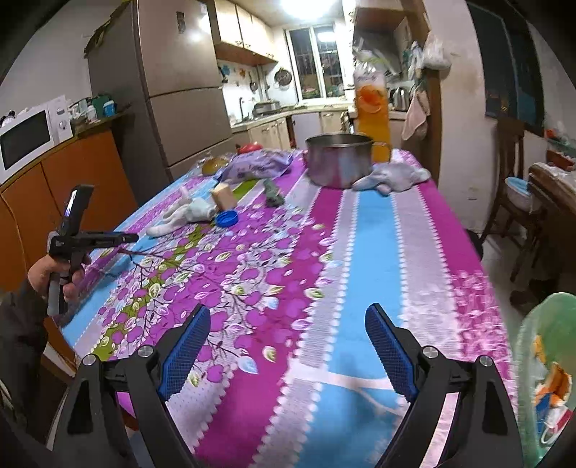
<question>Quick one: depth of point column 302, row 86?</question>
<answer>about 2844 mm</answer>
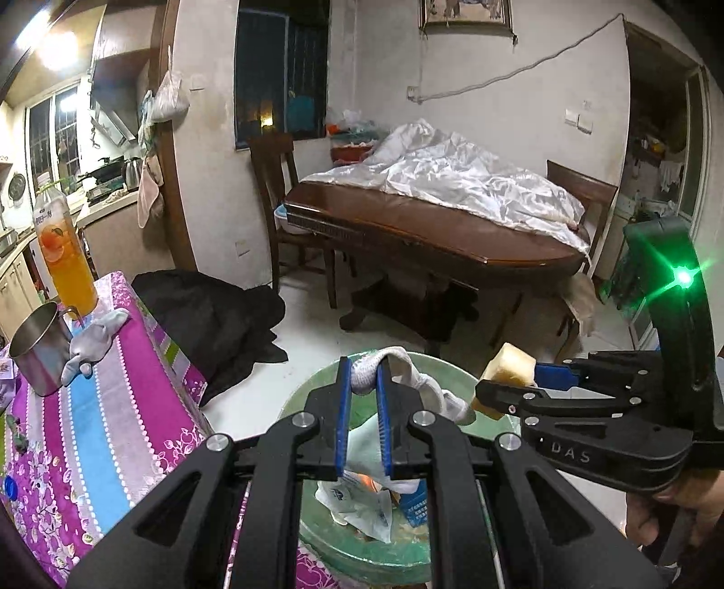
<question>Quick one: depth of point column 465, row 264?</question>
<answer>about 533 mm</answer>
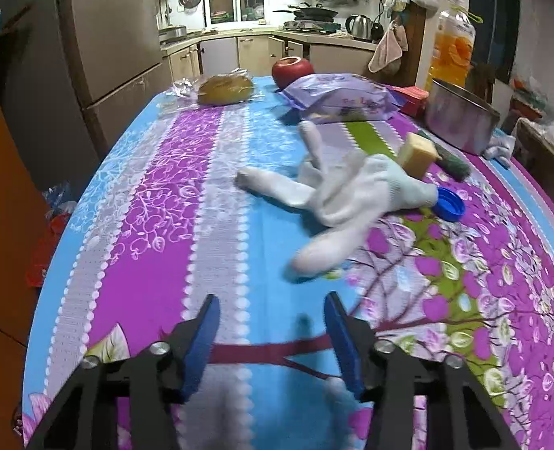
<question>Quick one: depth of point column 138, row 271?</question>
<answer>about 160 mm</answer>
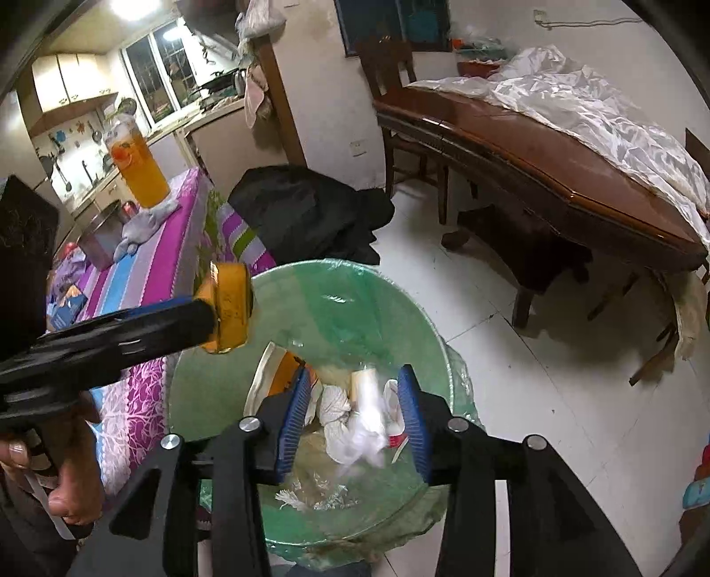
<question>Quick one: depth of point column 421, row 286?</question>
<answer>about 1148 mm</answer>
